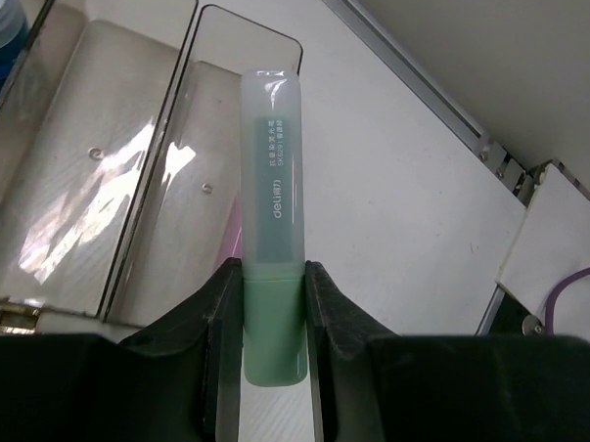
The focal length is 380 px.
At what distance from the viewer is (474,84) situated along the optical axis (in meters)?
0.444

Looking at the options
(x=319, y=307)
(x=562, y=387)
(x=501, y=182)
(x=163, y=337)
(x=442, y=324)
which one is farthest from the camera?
(x=501, y=182)

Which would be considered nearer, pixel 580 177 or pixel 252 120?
pixel 252 120

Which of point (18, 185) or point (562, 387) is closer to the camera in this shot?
point (562, 387)

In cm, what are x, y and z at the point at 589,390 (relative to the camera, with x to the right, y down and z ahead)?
(2.4, 1.4, 3.1)

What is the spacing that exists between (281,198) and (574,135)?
431 millimetres

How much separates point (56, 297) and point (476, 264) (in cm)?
35.8

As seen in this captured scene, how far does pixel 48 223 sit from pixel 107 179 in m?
0.047

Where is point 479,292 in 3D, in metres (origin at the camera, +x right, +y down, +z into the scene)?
(0.178, 0.069, 0.367)

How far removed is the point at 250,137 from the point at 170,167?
0.164 metres

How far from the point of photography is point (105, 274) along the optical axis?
0.818 ft

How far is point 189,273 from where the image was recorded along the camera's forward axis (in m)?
0.270

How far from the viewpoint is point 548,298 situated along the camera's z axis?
0.393 m

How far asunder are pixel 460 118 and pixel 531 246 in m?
0.167

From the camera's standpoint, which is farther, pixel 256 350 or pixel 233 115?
pixel 233 115

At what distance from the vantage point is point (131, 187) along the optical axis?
10.68 inches

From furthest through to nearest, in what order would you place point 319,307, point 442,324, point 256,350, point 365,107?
point 365,107
point 442,324
point 256,350
point 319,307

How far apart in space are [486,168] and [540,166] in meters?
0.098

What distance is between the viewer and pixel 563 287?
402 millimetres

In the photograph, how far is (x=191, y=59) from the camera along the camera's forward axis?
1.040 ft

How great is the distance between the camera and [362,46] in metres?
0.403

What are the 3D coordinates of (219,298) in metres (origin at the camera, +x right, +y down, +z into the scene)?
(-0.020, 0.021, 0.101)

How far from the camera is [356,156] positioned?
1.173 feet
